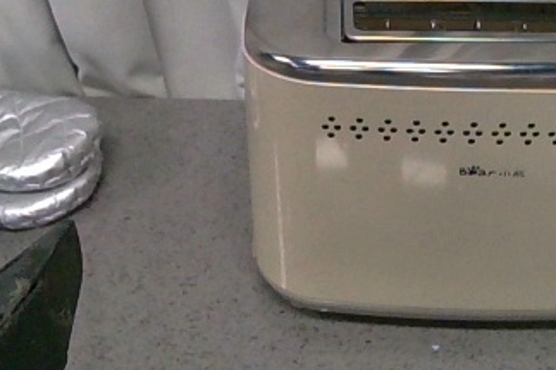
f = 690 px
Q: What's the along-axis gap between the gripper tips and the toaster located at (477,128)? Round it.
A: 0.19 metres
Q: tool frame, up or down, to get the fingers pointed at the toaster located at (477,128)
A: down
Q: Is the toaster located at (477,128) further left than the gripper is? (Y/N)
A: N
